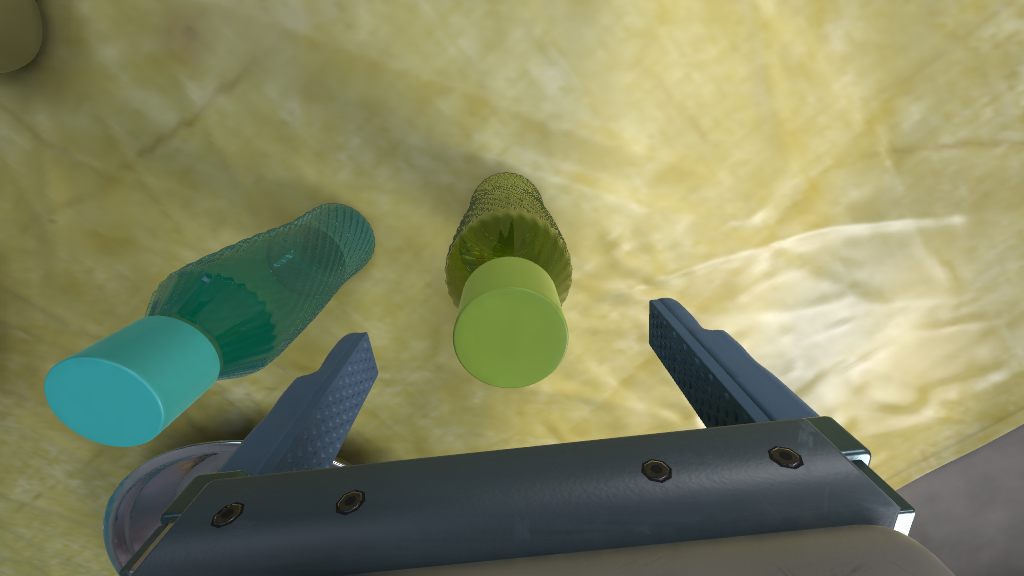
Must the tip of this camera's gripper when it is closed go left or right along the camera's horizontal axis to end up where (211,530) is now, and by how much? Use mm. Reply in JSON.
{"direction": "left", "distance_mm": 47}

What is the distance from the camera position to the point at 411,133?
38.9 cm

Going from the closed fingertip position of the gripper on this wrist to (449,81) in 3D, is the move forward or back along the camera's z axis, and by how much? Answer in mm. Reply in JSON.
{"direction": "forward", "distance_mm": 211}

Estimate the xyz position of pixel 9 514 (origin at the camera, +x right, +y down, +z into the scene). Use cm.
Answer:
(-70.5, 31.8, 56.7)

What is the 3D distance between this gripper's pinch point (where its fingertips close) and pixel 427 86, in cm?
30.6

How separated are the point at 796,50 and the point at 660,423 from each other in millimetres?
430

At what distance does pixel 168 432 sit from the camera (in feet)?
1.703

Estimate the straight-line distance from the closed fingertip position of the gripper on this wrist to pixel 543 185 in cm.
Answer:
27.9

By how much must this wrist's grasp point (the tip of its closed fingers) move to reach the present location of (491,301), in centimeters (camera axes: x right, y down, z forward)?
(-0.7, -1.5, -0.6)

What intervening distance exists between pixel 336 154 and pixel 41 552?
2.510 ft

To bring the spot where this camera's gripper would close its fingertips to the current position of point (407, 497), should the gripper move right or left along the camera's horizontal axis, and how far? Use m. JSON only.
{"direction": "left", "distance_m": 0.016}

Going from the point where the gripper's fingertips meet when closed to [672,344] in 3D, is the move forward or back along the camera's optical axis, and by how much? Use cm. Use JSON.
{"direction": "back", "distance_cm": 2.7}

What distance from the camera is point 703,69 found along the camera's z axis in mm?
374

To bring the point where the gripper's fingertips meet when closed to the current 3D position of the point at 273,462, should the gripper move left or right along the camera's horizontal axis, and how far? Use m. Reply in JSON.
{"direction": "left", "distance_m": 0.056}

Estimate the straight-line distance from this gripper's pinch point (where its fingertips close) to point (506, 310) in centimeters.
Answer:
1.2

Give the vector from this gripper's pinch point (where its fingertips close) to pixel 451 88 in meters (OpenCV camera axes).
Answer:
(-0.055, -0.205, 0.212)

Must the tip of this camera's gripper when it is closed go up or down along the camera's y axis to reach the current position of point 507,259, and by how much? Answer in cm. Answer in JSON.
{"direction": "up", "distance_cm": 3.3}

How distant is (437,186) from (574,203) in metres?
0.141

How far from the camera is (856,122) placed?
39.3cm

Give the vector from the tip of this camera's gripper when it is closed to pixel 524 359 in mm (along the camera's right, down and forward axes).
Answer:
(6, 10, 4)
